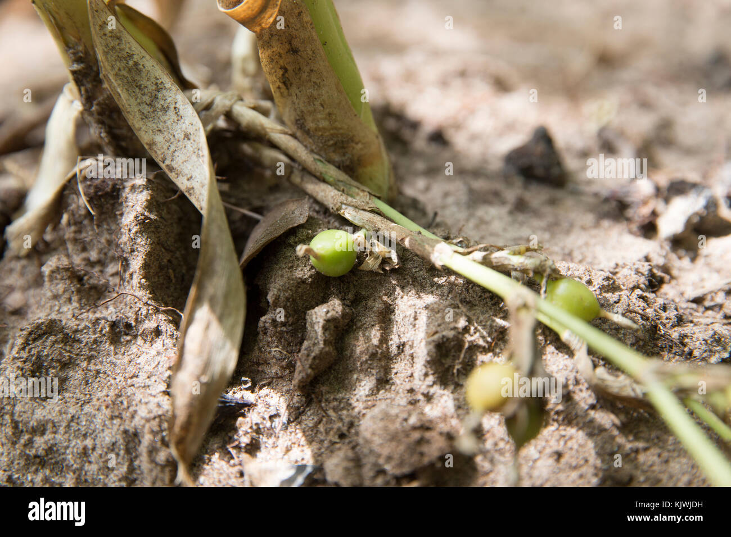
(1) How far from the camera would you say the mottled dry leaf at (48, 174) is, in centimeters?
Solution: 17.6 cm
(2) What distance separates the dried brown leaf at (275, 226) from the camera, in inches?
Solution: 5.8 in
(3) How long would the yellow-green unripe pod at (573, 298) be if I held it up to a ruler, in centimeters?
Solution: 1.3 cm
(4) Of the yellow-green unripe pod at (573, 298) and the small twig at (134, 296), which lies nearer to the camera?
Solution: the yellow-green unripe pod
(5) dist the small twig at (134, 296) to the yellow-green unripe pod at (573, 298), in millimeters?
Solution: 102 mm
